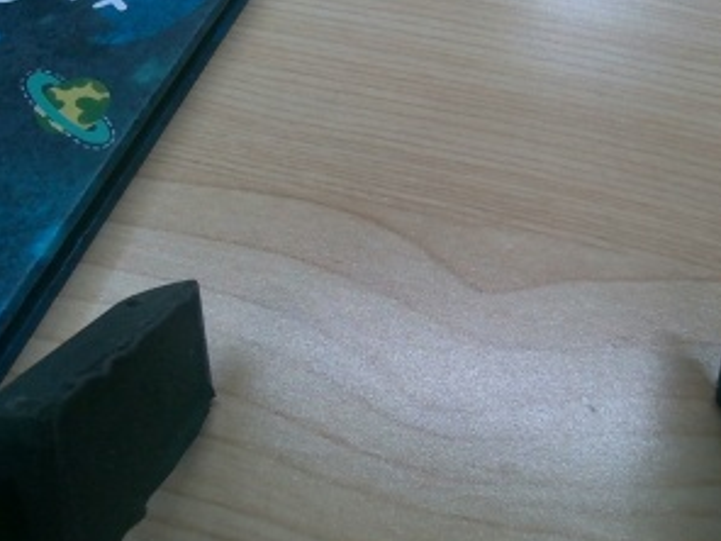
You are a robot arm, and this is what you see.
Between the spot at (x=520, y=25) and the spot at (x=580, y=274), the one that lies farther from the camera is the spot at (x=520, y=25).
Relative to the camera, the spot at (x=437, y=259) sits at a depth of 111mm.
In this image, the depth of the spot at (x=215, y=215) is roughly 121mm.
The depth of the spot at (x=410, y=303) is 107mm.
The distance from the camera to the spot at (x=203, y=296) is 112mm.
